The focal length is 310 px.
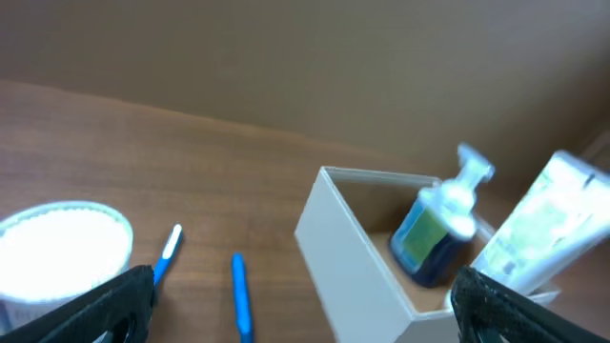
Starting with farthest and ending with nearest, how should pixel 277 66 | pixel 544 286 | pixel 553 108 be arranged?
pixel 553 108 > pixel 277 66 > pixel 544 286

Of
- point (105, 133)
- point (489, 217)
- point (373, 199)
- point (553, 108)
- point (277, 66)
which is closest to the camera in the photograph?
point (373, 199)

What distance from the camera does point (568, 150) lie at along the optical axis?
886mm

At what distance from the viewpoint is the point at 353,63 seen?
60.0 centimetres

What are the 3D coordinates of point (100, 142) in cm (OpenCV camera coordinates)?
(-28.8, -4.2, 43.0)

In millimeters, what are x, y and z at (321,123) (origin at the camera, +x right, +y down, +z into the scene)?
(34, -104, 660)

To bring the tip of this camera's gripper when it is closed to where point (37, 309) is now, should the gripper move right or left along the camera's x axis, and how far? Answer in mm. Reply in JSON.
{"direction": "left", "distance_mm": 151}

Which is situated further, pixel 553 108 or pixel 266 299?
pixel 553 108

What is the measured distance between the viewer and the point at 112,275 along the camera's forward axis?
0.198 m

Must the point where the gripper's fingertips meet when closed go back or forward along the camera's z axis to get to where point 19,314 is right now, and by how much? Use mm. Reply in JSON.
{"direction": "forward", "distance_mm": 81}

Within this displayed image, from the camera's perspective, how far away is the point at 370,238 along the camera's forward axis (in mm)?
437

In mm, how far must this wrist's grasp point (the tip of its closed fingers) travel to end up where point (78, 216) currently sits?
207

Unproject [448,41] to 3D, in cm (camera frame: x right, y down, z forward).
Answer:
(28.5, -26.2, 61.5)

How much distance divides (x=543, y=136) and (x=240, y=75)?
81.4 centimetres

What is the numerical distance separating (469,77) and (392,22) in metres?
0.235

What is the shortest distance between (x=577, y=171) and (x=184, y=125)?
0.533 metres

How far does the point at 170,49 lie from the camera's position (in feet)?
1.692

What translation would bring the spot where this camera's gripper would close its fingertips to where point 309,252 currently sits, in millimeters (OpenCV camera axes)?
(5, 59, 263)

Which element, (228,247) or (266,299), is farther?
(228,247)

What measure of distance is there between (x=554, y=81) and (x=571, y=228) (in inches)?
26.01

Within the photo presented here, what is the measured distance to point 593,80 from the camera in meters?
0.756

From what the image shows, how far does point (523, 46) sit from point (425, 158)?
0.314 m

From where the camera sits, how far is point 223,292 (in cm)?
29.8

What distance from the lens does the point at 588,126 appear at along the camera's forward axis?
0.845 m

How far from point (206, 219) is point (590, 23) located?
2.869 feet

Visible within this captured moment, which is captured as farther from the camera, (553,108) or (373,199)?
(553,108)

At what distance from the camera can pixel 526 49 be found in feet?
2.177
